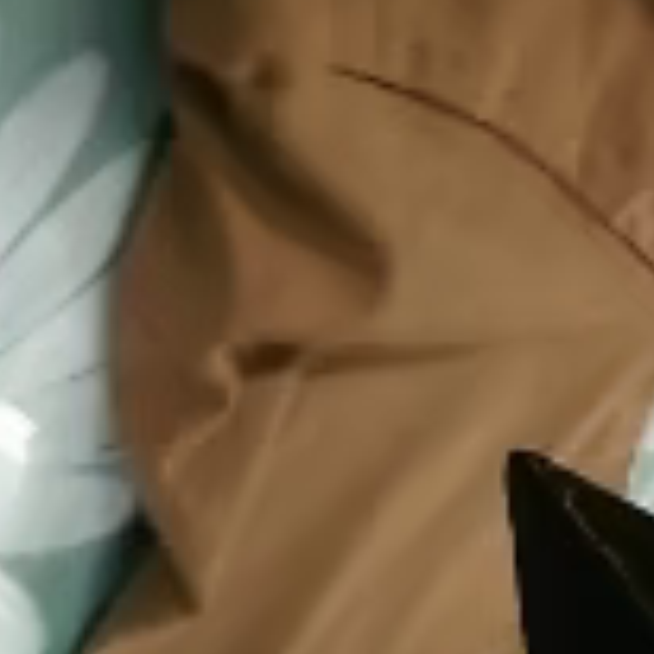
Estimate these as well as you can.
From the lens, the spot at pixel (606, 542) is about 10.2 centimeters away.
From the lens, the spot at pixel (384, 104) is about 23.2 centimeters away.
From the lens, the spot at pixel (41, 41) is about 18.3 centimeters away.
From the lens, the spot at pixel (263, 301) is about 22.6 centimeters away.
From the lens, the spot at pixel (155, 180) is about 20.9 centimeters away.
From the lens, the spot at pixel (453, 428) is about 29.9 centimeters away.
